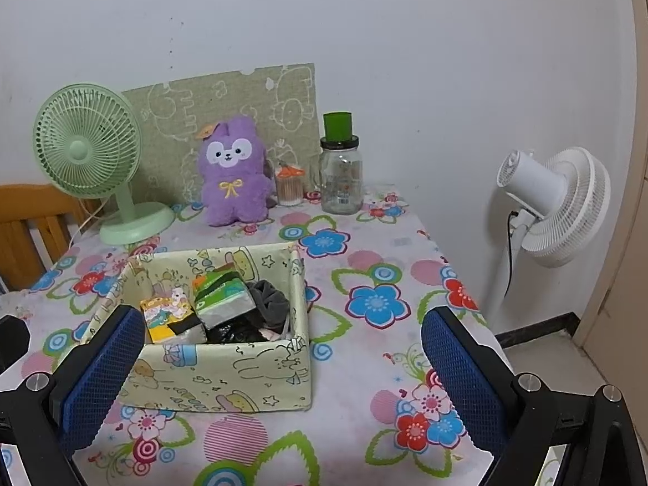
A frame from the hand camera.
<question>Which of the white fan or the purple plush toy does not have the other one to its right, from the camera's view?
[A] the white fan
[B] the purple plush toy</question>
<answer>A</answer>
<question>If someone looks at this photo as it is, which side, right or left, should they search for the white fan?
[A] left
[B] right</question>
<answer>B</answer>
